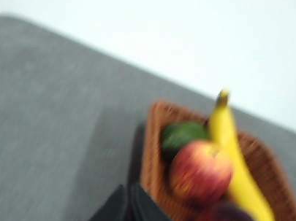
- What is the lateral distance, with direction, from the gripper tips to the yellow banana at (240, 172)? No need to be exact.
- right: 14 centimeters
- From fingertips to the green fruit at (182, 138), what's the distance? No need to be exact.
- 31 centimeters
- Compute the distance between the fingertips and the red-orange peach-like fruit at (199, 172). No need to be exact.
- 25 centimeters
